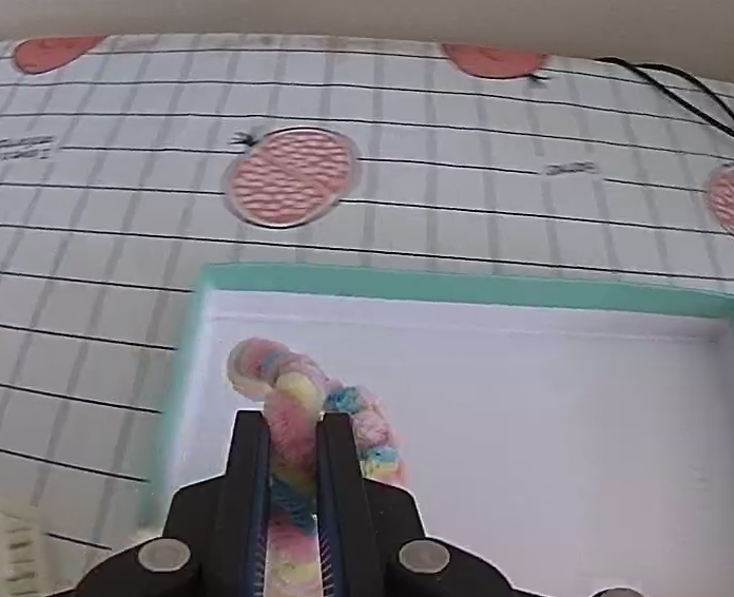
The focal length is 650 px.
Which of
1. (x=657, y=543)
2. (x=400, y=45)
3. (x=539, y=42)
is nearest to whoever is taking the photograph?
(x=657, y=543)

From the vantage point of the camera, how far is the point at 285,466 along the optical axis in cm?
11.6

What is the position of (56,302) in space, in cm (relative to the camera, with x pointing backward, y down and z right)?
(-26.7, 0.3, -13.8)

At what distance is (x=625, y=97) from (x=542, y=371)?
199mm

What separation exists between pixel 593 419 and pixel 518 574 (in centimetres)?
6.7

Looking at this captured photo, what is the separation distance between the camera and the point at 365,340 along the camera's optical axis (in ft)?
0.84

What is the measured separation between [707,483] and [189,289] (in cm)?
23.0

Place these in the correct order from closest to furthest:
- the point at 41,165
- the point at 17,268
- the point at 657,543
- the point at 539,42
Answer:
the point at 657,543
the point at 17,268
the point at 41,165
the point at 539,42

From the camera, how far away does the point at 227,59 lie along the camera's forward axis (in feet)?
1.20

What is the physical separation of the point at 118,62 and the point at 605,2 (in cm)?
32.5

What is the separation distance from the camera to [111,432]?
0.769ft

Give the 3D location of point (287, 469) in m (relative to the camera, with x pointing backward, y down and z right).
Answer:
(-0.116, 0.032, -0.014)

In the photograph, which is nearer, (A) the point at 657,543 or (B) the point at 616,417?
(A) the point at 657,543

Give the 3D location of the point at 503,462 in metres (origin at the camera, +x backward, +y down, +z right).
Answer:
(-0.230, 0.060, 0.051)

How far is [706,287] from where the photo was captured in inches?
10.98

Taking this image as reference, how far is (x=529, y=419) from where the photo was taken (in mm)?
239

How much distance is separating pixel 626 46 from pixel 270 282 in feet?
1.07

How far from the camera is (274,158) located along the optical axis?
0.32 meters

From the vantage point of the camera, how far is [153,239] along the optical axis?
288 millimetres

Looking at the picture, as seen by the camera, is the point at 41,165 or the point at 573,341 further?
the point at 41,165

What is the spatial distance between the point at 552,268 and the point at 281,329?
12.3 cm

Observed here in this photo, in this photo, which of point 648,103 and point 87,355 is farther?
point 648,103

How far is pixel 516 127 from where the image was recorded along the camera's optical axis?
1.101 ft
